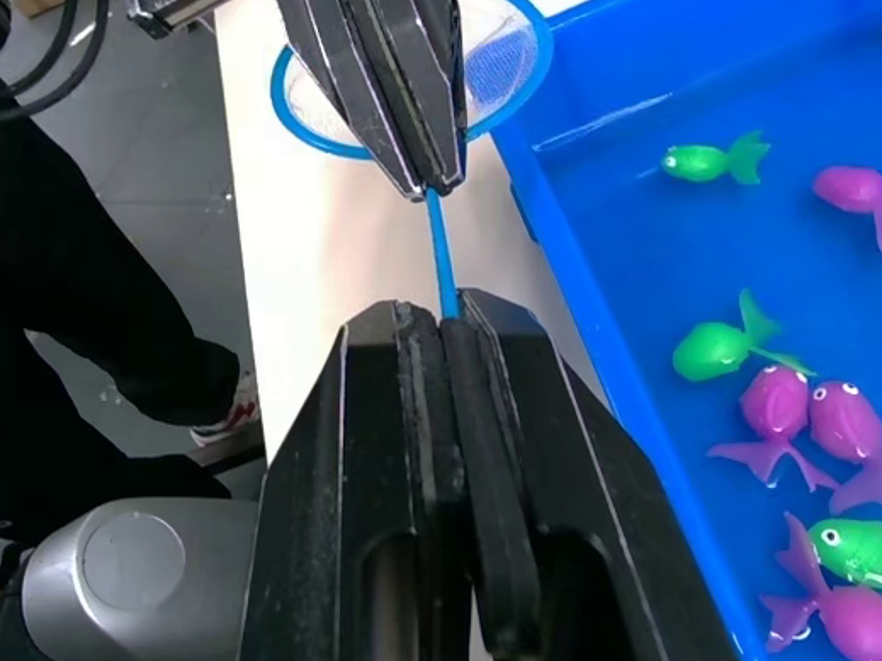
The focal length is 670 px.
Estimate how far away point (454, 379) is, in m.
0.07
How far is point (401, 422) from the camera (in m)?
0.06
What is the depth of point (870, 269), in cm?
22.6
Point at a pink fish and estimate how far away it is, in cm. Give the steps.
Position in the image: (777, 396)
Endpoints: (766, 481), (808, 397)
Size in the image = √((808 − 766)² + (481 − 397)²) = 94 px
Physical size ≈ 2.8 cm
Distance = focal length × physical size ÷ size in the image = 670 × 2.8 ÷ 94 = 20.0 cm
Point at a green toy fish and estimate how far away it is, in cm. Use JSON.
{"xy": [867, 554], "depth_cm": 17.3}
